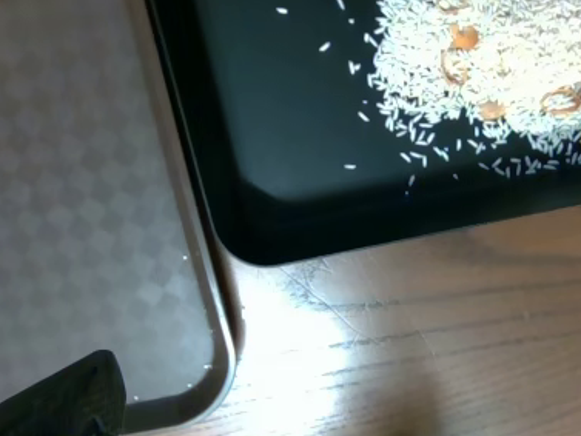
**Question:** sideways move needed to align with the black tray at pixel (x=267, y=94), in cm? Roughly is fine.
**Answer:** 4 centimetres to the left.

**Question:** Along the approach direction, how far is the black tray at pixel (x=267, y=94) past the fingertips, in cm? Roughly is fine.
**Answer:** About 19 centimetres.

